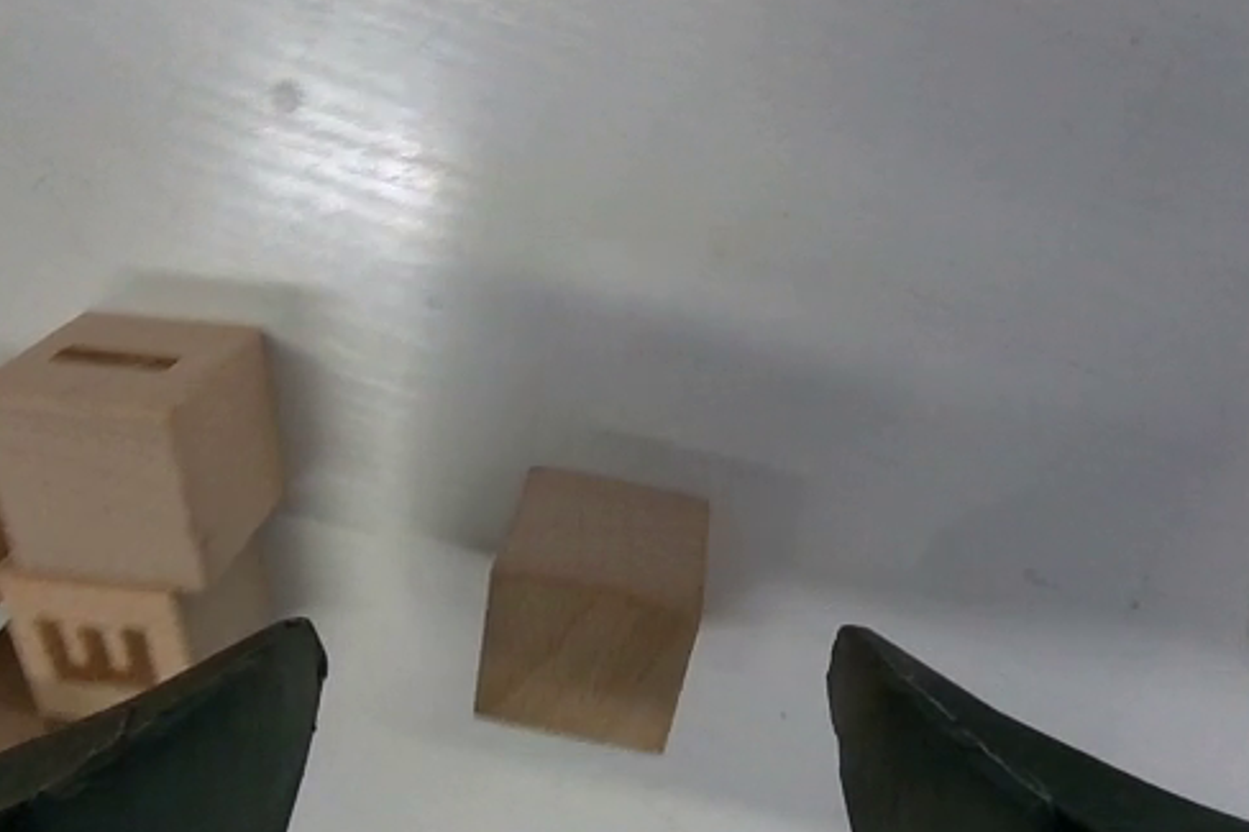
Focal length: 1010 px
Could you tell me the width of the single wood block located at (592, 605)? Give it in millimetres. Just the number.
29

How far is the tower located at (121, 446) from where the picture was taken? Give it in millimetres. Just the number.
134

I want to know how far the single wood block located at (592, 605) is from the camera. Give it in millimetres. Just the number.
139

